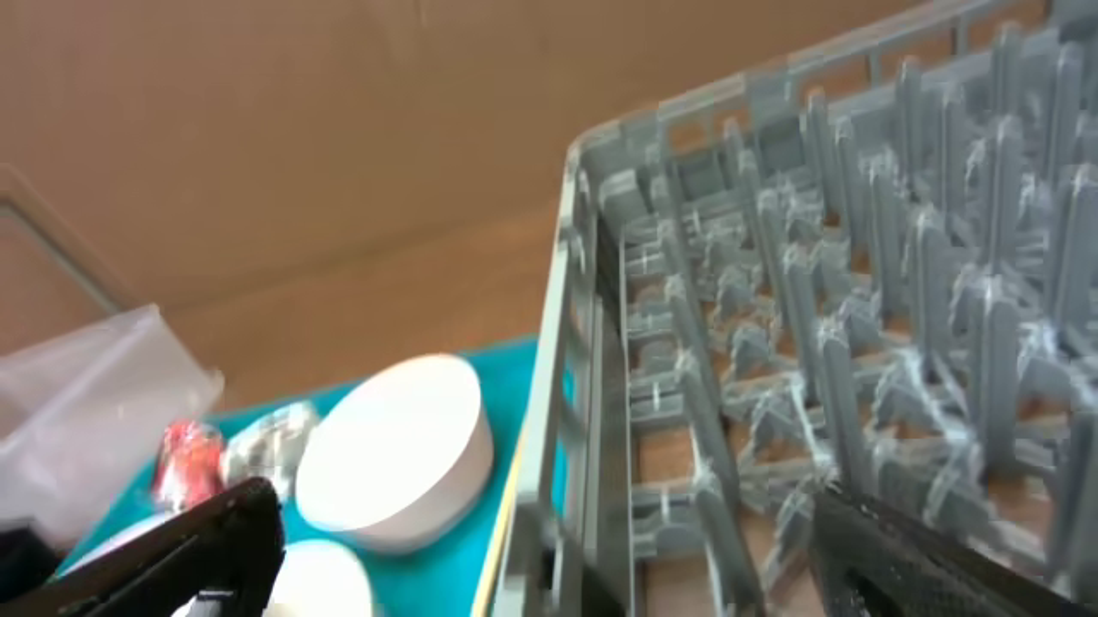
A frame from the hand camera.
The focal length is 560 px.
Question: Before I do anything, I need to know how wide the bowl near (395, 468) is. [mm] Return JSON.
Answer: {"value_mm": 109}

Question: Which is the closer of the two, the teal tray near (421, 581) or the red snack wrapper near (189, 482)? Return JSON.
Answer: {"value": "teal tray"}

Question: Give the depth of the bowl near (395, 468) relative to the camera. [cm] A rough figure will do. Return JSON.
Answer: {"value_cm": 30}

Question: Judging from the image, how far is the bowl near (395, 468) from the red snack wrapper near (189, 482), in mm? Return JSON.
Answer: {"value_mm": 239}

